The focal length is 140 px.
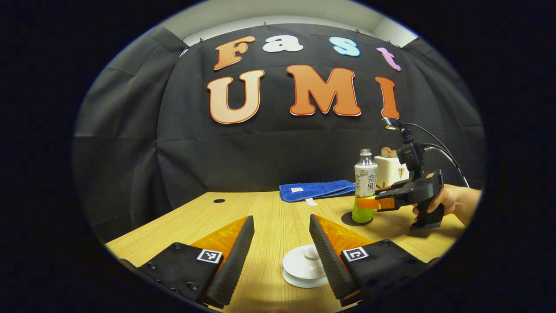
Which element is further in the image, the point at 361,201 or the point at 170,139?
the point at 170,139

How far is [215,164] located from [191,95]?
473mm

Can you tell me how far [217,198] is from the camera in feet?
1.945

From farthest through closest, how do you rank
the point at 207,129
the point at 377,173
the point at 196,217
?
the point at 207,129 → the point at 377,173 → the point at 196,217

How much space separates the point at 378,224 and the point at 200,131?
0.842 meters

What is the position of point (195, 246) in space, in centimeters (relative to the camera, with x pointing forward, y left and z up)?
(7.4, 6.4, -7.7)

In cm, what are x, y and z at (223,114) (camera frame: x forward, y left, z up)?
(62.4, 26.8, 25.3)

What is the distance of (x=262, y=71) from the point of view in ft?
1.920

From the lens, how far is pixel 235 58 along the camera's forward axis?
0.567 metres

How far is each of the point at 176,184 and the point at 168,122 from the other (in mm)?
395

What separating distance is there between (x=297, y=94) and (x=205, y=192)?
30.01 inches

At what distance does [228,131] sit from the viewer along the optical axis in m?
0.637

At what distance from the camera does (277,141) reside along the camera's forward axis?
638mm

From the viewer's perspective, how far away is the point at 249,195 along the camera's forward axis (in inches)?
25.10

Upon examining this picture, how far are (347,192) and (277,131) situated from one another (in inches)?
17.07

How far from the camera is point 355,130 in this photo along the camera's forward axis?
0.585 meters

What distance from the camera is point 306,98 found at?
0.591 meters

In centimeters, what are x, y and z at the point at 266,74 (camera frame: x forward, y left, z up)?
(59.0, 5.7, 49.4)

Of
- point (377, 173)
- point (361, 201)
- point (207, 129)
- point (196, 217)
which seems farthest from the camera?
point (207, 129)

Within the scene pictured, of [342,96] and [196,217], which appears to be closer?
[196,217]

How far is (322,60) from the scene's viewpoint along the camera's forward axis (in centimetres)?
55.5

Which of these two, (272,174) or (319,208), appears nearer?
(319,208)

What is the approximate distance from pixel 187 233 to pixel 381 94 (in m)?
1.070
